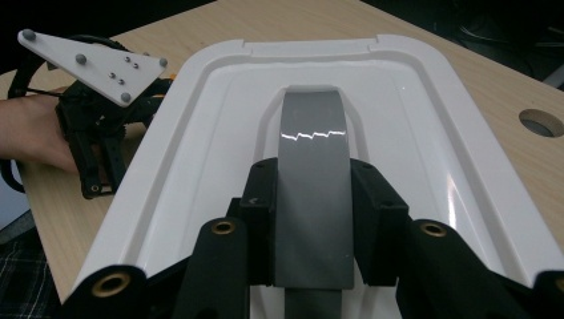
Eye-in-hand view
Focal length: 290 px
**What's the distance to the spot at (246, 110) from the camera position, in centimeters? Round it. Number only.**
17

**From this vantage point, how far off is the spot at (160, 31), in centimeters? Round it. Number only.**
49

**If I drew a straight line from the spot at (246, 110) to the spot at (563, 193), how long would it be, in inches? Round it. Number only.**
13

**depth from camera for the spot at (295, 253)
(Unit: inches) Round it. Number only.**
3

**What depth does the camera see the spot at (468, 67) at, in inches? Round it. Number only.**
17

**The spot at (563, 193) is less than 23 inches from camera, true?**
yes

